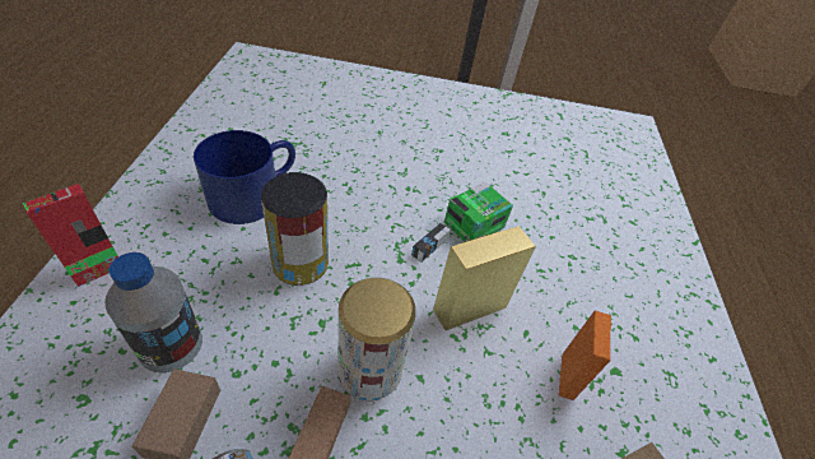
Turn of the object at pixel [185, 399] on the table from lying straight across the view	81 degrees
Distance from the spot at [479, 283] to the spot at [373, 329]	14.2 centimeters
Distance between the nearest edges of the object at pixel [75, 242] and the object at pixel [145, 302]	9.2 centimeters
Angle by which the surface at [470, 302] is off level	90 degrees
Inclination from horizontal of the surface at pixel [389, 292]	0 degrees
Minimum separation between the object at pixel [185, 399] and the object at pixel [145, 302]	1.5 centimeters
